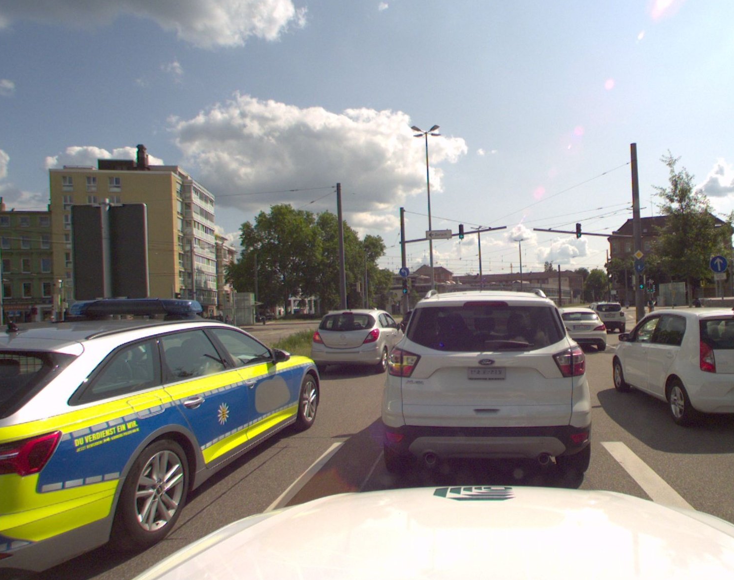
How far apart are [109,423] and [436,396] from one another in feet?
6.84

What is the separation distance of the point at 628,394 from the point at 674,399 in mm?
1846

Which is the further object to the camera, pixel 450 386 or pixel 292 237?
pixel 292 237

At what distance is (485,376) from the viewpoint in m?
3.58

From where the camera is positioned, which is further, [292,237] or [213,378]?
[292,237]

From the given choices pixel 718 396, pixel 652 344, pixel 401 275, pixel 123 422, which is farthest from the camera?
pixel 401 275

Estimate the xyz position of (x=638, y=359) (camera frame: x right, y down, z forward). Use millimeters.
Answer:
(4168, 1047, 6679)

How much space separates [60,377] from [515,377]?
285cm

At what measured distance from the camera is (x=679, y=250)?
17421mm

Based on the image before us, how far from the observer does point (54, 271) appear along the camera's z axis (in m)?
78.6

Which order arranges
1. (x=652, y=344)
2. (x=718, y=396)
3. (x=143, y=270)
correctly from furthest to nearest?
(x=143, y=270) → (x=652, y=344) → (x=718, y=396)

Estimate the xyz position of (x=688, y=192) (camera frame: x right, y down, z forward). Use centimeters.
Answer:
(1320, -401, 1760)

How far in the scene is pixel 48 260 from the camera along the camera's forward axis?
78.8 metres

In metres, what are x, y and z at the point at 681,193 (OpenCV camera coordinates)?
(12.97, -4.00, 17.77)

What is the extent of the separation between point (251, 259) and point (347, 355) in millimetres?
77149

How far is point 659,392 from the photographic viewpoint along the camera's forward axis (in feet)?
19.4

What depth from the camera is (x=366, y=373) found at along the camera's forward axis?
440 inches

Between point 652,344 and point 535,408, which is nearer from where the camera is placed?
point 535,408

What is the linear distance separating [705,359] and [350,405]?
5.04 metres

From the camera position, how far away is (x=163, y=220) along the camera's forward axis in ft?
259

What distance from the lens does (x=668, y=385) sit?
5.65 meters

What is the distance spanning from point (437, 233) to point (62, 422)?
25.8 meters

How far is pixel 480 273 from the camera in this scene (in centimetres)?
7454
